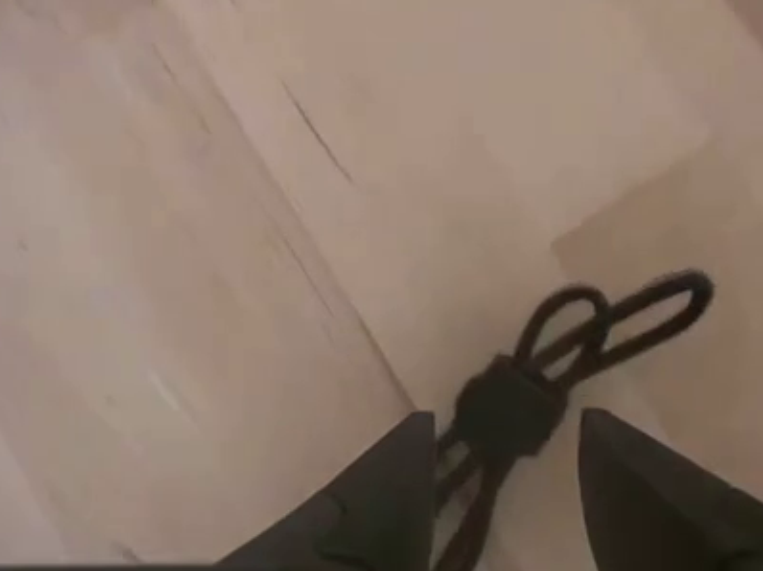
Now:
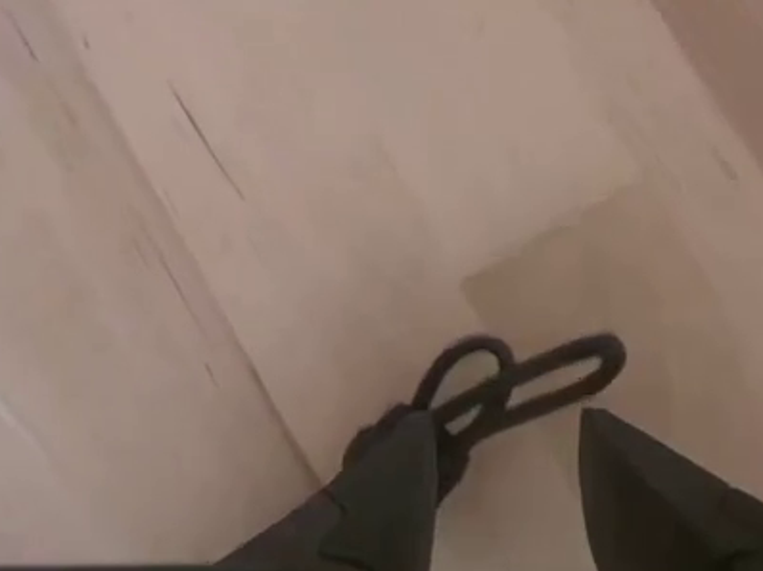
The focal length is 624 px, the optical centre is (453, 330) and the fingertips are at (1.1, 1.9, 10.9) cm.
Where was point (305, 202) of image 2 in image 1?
[406, 183]
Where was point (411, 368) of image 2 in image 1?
[509, 322]
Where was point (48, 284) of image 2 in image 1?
[188, 269]
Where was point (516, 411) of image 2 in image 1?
[612, 352]
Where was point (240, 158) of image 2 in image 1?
[349, 149]
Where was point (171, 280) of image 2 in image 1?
[294, 260]
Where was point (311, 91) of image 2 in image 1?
[407, 86]
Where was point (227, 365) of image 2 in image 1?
[346, 332]
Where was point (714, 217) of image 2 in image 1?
out of view
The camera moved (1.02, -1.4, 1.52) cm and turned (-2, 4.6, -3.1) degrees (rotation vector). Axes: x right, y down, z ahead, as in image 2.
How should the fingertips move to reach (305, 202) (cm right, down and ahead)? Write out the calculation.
Same point in image 1: (406, 183)
Lens distortion: small
Corrected for the turn = (406, 183) rotated by (2, -4.6, 3.1) degrees = (363, 155)
Shift in x = 363 - 305 = 58 px
Pixels from centre = 363 - 453 = -90 px
Depth = (focal length * move right - pixels from centre * move ahead) / shift = (624 * 1.02 - (-90) * 1.52) / 58 = (636.48 - (-136.8)) / 58 = 773.28 / 58 = 13.3 cm
Right of the camera = (x - centre x) * depth / focal length = (305 - 453) * 13.3 / 624 = -3.2 cm
Down from the camera = (y - centre y) * depth / focal length = (202 - 330) * 13.3 / 624 = -2.7 cm
Offset = (right, down, depth) - fingertips = (-3.2, -2.7, 13.3) - (1.1, 1.9, 10.9) = (-4.3, -4.6, 2.4) cm
Between the fingers? no
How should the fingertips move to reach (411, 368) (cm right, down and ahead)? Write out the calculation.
Same point in image 1: (509, 322)
Lens distortion: small
Corrected for the turn = (509, 322) rotated by (2, -4.6, 3.1) degrees = (460, 302)
Shift in y = 302 - 368 = -66 px
Pixels from centre = 302 - 330 = -28 px
Depth = (focal length * move down - pixels from centre * move ahead) / shift = (624 * (-1.4) - (-28) * 1.52) / (-66) = (-873.6 - (-42.56)) / (-66) = -831.04 / (-66) = 12.6 cm
Right of the camera = (x - centre x) * depth / focal length = (411 - 453) * 12.6 / 624 = -0.8 cm
Down from the camera = (y - centre y) * depth / focal length = (368 - 330) * 12.6 / 624 = 0.8 cm
Offset = (right, down, depth) - fingertips = (-0.8, 0.8, 12.6) - (1.1, 1.9, 10.9) = (-1.9, -1.1, 1.7) cm
Between the fingers? no
